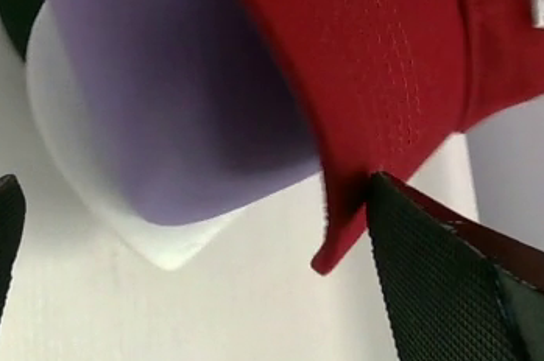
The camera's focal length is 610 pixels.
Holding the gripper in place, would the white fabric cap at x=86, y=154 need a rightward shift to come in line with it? yes
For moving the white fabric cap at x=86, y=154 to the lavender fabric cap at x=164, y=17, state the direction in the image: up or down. up
